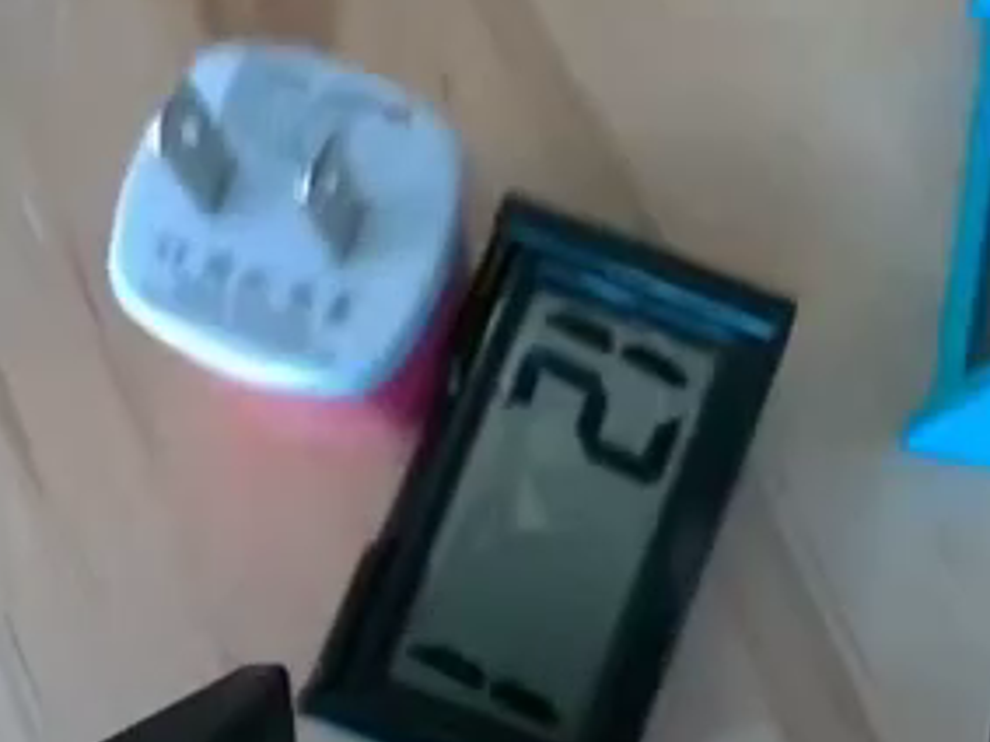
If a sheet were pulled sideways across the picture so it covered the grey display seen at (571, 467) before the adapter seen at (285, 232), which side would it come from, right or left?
Right.
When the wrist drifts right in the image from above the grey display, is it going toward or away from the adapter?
Away from.
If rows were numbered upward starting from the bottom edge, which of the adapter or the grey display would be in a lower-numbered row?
The grey display.
